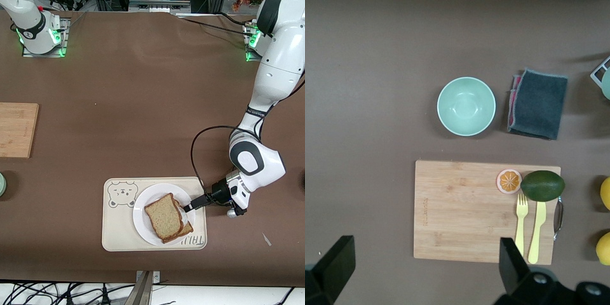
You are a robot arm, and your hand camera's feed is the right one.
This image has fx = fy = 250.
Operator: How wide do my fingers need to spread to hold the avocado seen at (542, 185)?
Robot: 8.8 cm
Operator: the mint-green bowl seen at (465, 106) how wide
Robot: 12.5 cm
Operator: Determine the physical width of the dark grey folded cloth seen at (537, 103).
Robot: 11.9 cm
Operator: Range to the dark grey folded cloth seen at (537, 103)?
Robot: 53.5 cm
